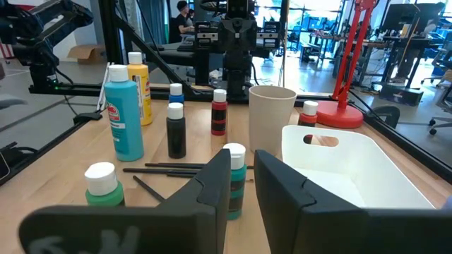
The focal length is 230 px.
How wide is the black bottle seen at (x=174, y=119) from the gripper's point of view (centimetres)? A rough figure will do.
About 3 cm
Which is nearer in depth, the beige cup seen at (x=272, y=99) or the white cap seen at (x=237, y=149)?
The white cap
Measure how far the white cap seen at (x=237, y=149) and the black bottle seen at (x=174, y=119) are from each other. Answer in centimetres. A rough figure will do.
About 16 cm
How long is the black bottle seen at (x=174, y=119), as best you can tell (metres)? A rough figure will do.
About 0.10 m
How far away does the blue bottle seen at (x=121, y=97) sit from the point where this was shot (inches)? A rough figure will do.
About 14 in
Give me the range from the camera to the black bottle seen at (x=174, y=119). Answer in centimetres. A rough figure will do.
About 39 cm
